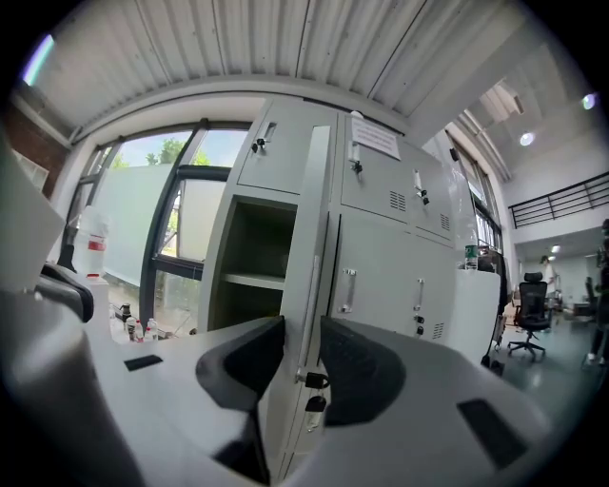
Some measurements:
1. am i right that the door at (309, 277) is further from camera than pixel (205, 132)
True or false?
false
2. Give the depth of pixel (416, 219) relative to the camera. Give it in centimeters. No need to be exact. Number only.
42
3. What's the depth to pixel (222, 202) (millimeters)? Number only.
333
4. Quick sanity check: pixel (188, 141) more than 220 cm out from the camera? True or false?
false
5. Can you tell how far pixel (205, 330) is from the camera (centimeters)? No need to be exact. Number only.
28
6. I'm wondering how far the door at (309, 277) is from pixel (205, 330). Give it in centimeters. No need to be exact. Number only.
35
